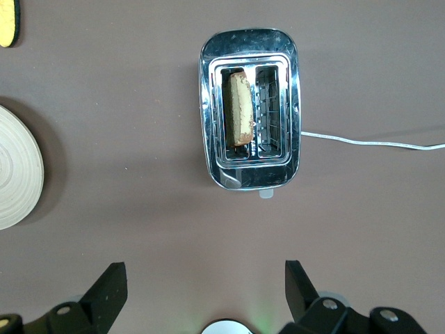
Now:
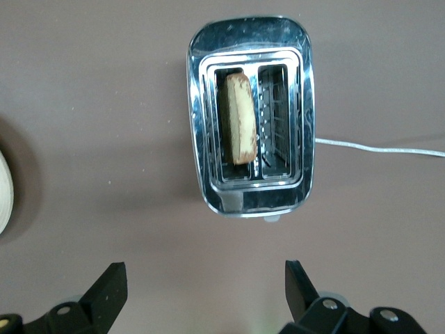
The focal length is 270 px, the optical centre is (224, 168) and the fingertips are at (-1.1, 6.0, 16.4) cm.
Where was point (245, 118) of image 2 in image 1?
[245, 106]
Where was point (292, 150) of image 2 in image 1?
[282, 135]
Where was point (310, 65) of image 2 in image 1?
[296, 67]
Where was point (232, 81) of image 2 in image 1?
[235, 77]
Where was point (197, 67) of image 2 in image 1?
[207, 67]
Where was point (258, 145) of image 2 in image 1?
[254, 130]
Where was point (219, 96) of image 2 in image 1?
[224, 92]
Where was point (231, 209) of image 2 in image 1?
[232, 183]
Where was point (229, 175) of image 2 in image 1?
[231, 156]
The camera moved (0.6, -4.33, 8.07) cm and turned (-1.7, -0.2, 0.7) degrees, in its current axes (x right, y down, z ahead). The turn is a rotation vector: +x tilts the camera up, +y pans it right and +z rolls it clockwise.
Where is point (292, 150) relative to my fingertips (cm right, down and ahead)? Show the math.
Match in image 1: (282, 135)
Lens distortion: small
Without the rotation = (282, 135) rotated by (1.7, 0.2, -0.7) degrees = (283, 126)
Parallax in y = 126 - 150 = -24 px
Pixels from centre = 126 - 168 = -42 px
Depth = (focal length * move down - pixels from centre * move ahead) / parallax = (270 * (-4.33) - (-42) * 8.07) / (-24) = (-1169.1 - (-338.94)) / (-24) = -830.16 / (-24) = 34.6 cm
Right of the camera = (x - centre x) * depth / focal length = (292 - 224) * 34.6 / 270 = 8.7 cm
Down from the camera = (y - centre y) * depth / focal length = (150 - 168) * 34.6 / 270 = -2.3 cm
Offset = (right, down, depth) - fingertips = (8.7, -2.3, 34.6) - (-1.1, 6.0, 16.4) = (9.8, -8.3, 18.2) cm
Would closing now pinch that exact spot? no
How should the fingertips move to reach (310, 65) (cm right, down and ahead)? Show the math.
Match in image 1: (296, 67)
Lens distortion: small
Without the rotation = (296, 67) rotated by (1.7, 0.2, -0.7) degrees = (297, 57)
Parallax in x = 297 - 310 = -13 px
Pixels from centre = 297 - 224 = 73 px
Depth = (focal length * move right - pixels from centre * move ahead) / parallax = (270 * 0.6 - 73 * 8.07) / (-13) = (162 - 589.11) / (-13) = -427.11 / (-13) = 32.9 cm
Right of the camera: about 10.6 cm
Down from the camera: about -12.6 cm
Offset = (right, down, depth) - fingertips = (10.6, -12.6, 32.9) - (-1.1, 6.0, 16.4) = (11.7, -18.6, 16.5) cm
Would closing now pinch that exact spot? no
